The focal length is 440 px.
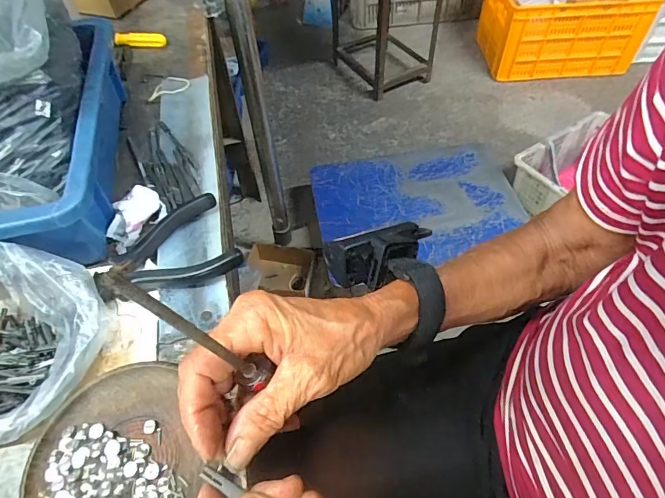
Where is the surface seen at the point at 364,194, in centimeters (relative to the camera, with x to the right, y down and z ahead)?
(8.2, -14.1, 112.5)

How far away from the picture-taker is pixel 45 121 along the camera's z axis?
1.128 ft

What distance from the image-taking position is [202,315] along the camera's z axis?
0.32m

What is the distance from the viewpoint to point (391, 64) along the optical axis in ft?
5.69

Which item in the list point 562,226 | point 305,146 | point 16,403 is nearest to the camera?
point 16,403

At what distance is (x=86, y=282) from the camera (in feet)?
1.01

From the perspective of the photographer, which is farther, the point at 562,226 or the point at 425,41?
the point at 425,41

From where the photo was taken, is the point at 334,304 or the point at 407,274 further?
the point at 407,274

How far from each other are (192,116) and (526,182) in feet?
3.01

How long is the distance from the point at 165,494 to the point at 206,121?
340mm

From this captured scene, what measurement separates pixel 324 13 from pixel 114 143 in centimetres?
176.9

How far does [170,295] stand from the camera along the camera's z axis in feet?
1.06

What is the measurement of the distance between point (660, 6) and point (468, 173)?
902 millimetres

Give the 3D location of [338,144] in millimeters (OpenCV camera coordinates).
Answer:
(19, -349, 1455)

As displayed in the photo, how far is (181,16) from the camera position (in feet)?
2.01

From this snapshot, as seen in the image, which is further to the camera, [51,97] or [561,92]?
[561,92]

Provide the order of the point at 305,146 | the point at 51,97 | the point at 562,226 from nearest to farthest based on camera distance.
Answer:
the point at 562,226, the point at 51,97, the point at 305,146

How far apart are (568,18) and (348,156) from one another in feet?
2.71

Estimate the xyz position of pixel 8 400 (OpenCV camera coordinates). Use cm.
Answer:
(-20.2, 9.5, 27.3)

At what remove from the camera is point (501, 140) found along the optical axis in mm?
1376

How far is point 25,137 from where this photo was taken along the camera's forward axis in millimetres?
337

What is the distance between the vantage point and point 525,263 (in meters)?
0.32

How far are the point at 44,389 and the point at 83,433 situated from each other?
39 millimetres
